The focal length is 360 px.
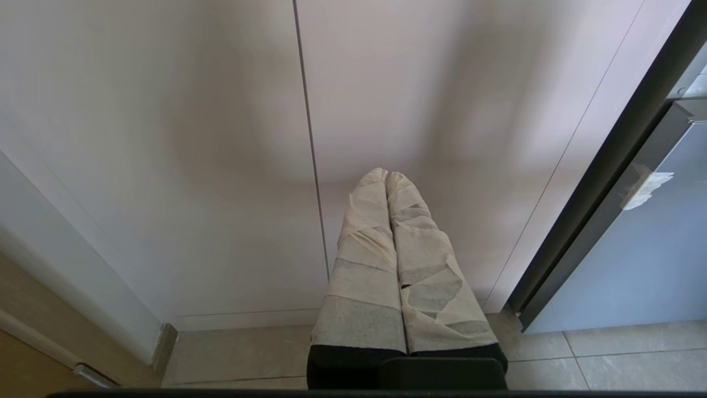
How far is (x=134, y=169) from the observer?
61.5 centimetres

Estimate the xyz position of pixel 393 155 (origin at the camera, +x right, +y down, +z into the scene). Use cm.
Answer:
(7.2, -7.9, 63.7)

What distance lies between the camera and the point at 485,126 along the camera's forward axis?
1.980 feet

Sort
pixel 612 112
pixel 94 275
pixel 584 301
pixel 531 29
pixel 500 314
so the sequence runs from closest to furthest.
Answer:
pixel 531 29, pixel 612 112, pixel 94 275, pixel 584 301, pixel 500 314

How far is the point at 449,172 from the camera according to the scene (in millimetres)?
675

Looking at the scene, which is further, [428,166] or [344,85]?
[428,166]

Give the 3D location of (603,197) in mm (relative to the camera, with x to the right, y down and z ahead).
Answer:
(515, -7, 737)

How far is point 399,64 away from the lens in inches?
20.14

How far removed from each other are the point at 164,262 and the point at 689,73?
1020mm

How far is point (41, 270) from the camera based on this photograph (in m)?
0.631

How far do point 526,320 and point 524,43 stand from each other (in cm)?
86.2

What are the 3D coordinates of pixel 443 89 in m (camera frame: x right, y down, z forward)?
(0.137, -0.167, 0.545)

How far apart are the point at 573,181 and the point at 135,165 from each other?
32.01 inches

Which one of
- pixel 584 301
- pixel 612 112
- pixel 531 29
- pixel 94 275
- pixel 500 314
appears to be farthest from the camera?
pixel 500 314

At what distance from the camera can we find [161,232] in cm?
74.1

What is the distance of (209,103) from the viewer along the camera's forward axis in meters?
0.534

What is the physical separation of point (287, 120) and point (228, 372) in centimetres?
80.3

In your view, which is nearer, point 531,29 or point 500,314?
point 531,29

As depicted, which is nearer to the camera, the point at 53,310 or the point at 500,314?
the point at 53,310

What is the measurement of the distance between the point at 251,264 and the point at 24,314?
15.60 inches

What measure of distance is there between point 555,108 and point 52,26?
71.0 centimetres

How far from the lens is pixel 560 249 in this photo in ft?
2.820

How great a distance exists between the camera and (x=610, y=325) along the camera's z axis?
42.08 inches
